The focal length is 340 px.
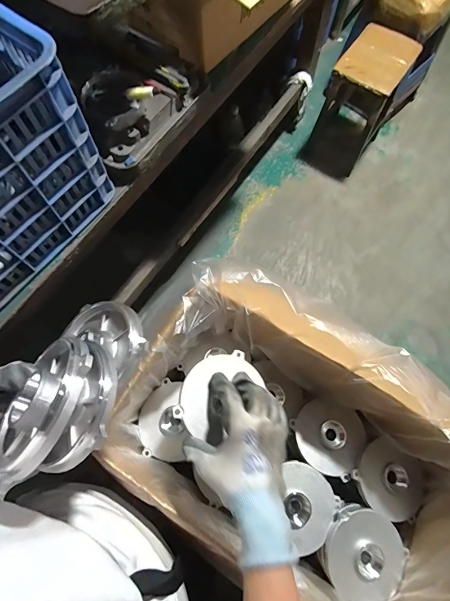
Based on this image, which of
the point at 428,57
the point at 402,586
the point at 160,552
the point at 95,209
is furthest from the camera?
the point at 428,57

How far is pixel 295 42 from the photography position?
144.5 centimetres

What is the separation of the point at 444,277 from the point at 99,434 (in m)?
1.514

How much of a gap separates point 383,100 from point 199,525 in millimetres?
1462

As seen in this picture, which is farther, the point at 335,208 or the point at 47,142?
the point at 335,208

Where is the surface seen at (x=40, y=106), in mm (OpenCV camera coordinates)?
(-258, -271, 470)

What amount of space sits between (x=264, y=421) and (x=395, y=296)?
1.228 meters

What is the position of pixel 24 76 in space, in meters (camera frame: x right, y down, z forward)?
(-0.254, -0.283, 0.426)

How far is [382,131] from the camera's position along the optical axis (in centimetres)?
170.5

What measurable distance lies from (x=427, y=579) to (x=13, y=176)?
854 mm

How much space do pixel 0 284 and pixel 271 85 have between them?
4.845 ft

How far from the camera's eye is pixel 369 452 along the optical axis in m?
0.512

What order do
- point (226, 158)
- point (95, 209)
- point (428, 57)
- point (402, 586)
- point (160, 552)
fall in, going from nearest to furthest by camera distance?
point (160, 552) → point (402, 586) → point (95, 209) → point (226, 158) → point (428, 57)

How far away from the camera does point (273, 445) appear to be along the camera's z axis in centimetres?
34.8

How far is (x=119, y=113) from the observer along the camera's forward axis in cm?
66.2

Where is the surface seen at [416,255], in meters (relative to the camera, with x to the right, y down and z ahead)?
(0.824, -0.195, 1.450)

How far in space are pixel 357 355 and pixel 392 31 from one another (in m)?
1.526

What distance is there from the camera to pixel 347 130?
64.70 inches

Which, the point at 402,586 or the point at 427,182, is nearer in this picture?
the point at 402,586

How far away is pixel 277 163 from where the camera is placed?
1.614 meters

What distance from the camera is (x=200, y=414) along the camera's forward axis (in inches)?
15.93

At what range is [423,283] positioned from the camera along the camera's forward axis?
4.571 feet

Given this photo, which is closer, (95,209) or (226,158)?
(95,209)
